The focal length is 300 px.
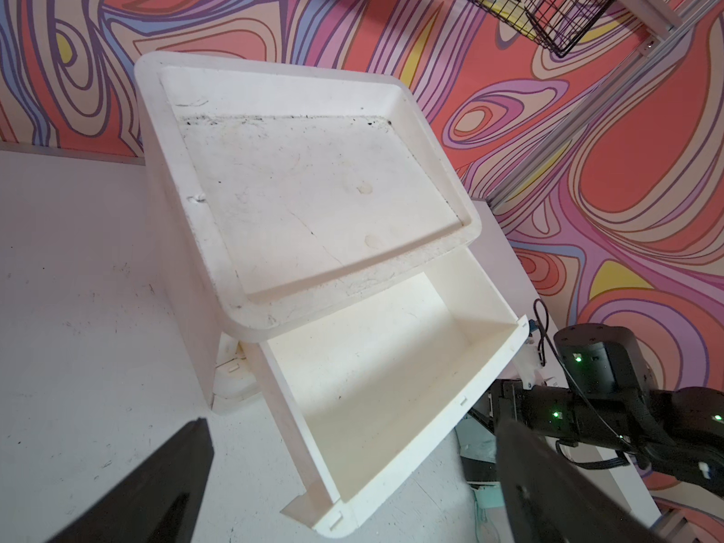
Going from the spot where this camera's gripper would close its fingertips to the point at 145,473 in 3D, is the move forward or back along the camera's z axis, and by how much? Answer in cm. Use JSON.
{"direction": "back", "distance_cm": 2.7}

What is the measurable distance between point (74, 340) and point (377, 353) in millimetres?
338

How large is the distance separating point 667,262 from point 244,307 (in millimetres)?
789

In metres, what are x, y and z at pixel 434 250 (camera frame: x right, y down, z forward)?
(0.064, -0.018, 0.275)

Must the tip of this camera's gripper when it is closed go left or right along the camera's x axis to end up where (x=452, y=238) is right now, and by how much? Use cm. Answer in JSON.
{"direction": "right", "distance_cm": 8.9}

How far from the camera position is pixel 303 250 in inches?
8.76

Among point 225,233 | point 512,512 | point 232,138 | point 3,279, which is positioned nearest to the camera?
point 512,512

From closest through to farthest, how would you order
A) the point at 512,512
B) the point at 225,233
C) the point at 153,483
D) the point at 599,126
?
the point at 153,483 → the point at 512,512 → the point at 225,233 → the point at 599,126

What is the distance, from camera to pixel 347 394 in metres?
0.27

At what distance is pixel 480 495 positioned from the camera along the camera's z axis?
443 millimetres

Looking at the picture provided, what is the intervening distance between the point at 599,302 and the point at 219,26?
0.87m

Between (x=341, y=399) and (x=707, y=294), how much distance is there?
706mm

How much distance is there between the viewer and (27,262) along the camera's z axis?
34.3 cm

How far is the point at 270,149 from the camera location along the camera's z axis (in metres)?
0.26

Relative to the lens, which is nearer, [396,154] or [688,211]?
[396,154]

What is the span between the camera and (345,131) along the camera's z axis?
1.037ft

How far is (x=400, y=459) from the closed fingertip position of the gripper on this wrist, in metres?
0.12

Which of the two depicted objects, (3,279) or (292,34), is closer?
(3,279)

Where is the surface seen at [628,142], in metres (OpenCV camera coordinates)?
(0.560, -0.255, 0.655)

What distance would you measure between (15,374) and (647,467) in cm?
65.8

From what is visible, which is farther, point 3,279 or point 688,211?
point 688,211

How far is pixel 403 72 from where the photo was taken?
52.7 centimetres

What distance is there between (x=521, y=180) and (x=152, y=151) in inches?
34.84

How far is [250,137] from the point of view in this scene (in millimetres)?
253

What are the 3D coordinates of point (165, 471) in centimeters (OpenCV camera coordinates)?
(-4.8, 4.5, 7.2)

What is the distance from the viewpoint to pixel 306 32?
0.43 meters

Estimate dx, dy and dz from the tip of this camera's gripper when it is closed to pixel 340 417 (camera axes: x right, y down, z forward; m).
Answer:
(-0.015, 0.065, 0.158)
